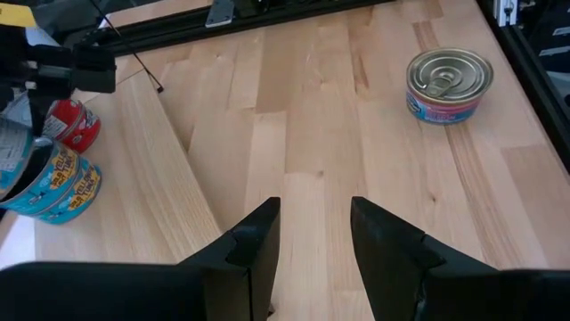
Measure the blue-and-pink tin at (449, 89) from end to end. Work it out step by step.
True span ~ 8.7 cm
Opposite edges: (449, 47), (449, 123)
Span in the image = 123 - 47 = 76 px
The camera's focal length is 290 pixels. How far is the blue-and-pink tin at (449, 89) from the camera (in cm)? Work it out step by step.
Depth = focal length * true span / span in the image = 290 * 8.7 / 76 = 33.2 cm
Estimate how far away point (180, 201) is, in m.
0.306
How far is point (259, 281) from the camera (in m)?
0.068
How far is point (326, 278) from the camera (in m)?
0.272
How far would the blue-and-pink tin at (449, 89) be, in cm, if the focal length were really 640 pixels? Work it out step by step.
Depth = focal length * true span / span in the image = 640 * 8.7 / 76 = 73.3 cm
